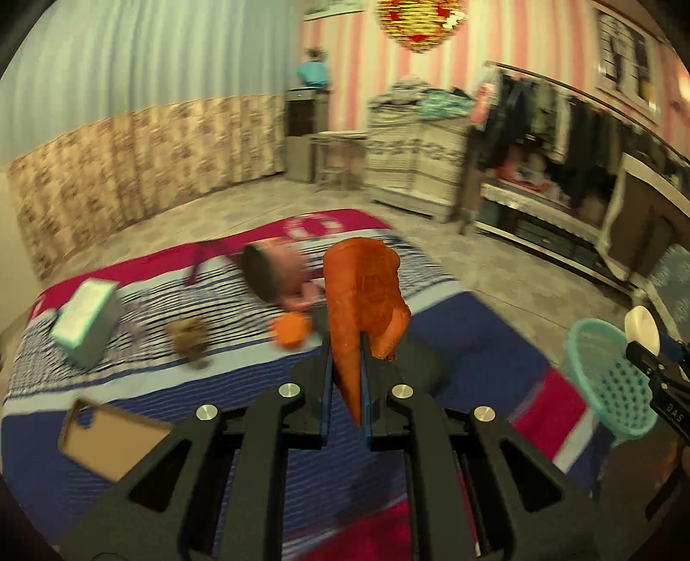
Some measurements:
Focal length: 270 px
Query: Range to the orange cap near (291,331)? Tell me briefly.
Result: 270 millimetres from the camera.
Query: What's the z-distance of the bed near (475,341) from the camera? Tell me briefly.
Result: 281 millimetres or so.
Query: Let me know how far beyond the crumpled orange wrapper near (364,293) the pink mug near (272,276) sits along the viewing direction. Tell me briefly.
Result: Roughly 183 millimetres.
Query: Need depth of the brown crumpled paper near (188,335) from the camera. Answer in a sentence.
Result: The depth is 227 millimetres.
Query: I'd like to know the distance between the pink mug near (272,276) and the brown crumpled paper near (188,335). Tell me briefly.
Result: Estimated: 113 millimetres.
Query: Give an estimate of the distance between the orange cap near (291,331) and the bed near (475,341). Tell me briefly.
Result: About 210 millimetres.
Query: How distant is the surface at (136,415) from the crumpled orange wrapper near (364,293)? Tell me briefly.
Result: Around 245 millimetres, point to point.
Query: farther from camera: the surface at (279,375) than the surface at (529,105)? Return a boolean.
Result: false
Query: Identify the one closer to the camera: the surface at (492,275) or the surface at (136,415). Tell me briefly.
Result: Should be the surface at (136,415).
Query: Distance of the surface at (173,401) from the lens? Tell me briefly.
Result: Close to 193 millimetres.
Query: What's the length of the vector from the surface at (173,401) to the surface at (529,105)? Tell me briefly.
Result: Straight line: 2078 millimetres.
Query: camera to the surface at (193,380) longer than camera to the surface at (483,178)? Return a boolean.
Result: false
